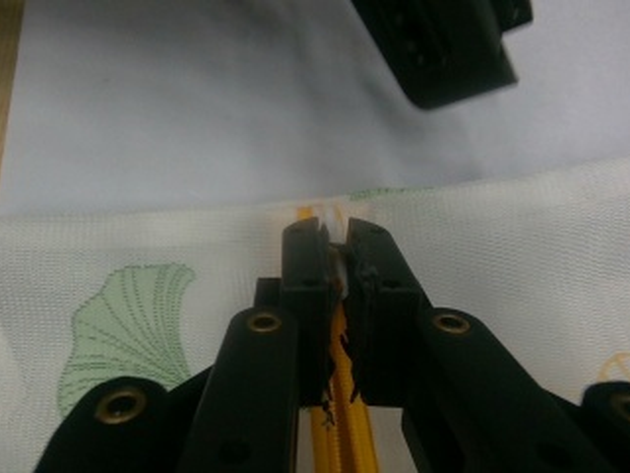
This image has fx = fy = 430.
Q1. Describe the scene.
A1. Black gripper jaws reach in from the bottom over a white mesh fabric printed with a green fan-shaped leaf. A yellow-orange zipper-like strip runs between the jaws. Behind the fabric is a plain pale surface, with another black object at the top.

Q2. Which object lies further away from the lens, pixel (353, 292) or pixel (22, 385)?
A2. pixel (22, 385)

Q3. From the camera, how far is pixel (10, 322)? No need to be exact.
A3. about 11 centimetres

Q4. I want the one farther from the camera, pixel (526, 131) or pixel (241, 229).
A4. pixel (526, 131)

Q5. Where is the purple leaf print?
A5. The leaf print is green; it's on the left.

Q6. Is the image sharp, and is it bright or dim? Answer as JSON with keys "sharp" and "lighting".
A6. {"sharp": false, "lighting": "dim"}

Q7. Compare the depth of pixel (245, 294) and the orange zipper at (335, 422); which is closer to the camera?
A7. the orange zipper at (335, 422)

